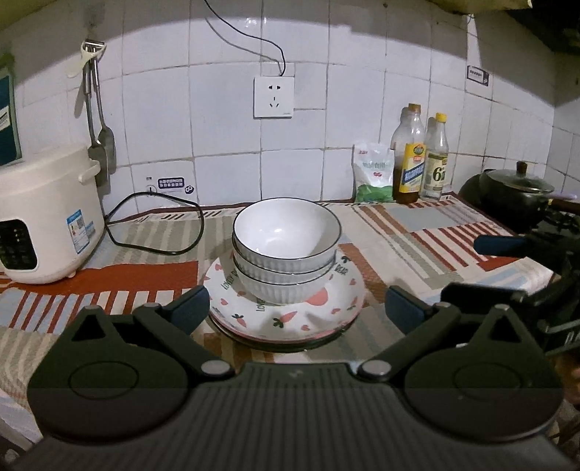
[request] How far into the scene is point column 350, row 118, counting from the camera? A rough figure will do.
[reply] 0.60 m
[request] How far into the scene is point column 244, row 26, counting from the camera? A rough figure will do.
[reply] 0.44 m
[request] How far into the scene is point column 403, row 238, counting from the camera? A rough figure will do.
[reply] 0.52 m
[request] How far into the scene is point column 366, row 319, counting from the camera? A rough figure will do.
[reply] 0.34 m
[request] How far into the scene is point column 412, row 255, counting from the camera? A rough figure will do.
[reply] 0.47 m
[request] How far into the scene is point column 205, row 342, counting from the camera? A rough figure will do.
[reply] 0.30 m
